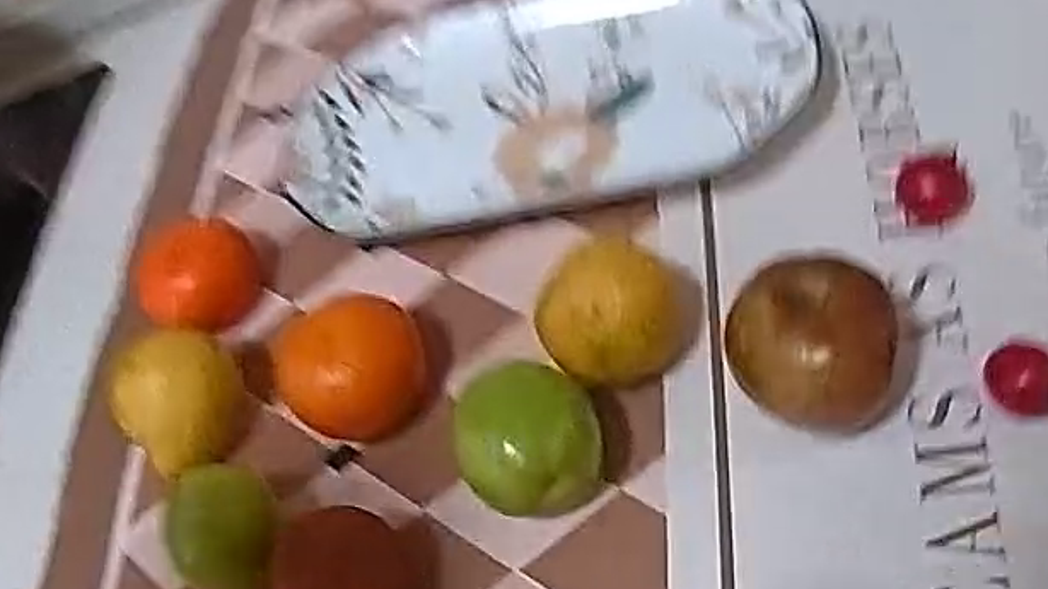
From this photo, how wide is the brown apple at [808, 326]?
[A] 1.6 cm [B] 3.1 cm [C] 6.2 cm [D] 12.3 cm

[C]

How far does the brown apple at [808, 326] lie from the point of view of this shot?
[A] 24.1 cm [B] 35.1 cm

[B]

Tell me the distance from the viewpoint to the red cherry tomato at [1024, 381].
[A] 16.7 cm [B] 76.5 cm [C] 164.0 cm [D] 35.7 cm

[D]

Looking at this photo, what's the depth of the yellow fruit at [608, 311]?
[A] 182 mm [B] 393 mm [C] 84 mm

[B]

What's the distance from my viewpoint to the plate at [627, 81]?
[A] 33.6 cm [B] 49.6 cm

[B]

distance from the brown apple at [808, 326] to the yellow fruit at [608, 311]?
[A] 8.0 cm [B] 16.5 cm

[A]

